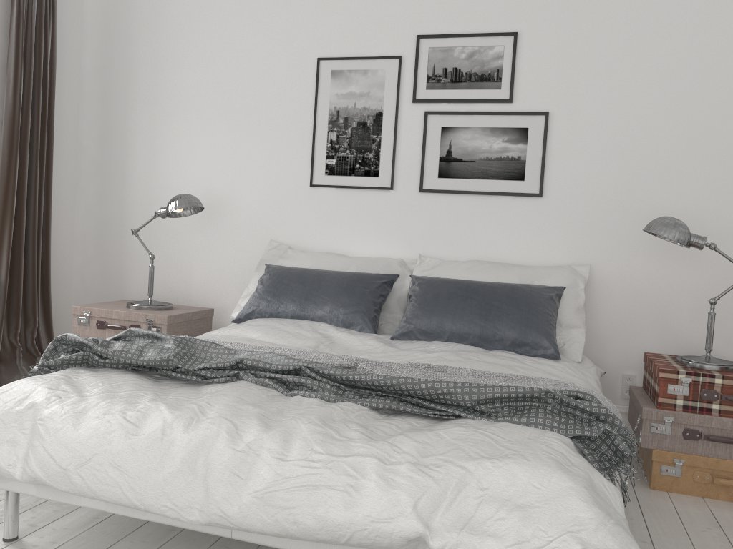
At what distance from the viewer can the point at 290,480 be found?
159 centimetres

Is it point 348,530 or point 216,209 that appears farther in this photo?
point 216,209

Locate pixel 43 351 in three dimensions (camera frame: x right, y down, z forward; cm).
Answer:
(-211, 50, 414)

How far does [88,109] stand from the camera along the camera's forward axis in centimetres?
451

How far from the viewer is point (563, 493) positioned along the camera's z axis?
4.88ft

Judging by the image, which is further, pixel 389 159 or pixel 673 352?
pixel 389 159

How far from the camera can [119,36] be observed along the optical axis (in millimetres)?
4417

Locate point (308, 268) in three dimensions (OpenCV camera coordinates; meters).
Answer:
(-0.34, -0.04, 3.72)

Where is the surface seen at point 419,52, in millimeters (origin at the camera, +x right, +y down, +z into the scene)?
(317, -1338, 3822)

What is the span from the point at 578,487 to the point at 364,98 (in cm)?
295

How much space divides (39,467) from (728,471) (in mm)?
2715

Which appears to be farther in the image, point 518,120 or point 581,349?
point 518,120

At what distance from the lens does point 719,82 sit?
11.1 feet

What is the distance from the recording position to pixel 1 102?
3897mm

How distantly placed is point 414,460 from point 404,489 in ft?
0.33

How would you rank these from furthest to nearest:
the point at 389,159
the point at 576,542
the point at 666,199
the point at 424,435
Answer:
the point at 389,159 > the point at 666,199 > the point at 424,435 > the point at 576,542

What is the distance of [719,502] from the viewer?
2765 millimetres

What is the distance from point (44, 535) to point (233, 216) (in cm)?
246

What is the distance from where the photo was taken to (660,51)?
11.3 ft

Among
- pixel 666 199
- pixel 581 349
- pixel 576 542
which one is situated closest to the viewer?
pixel 576 542

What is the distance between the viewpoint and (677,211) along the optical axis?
3457 mm

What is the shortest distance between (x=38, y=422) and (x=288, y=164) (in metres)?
2.54

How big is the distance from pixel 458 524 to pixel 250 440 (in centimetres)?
59
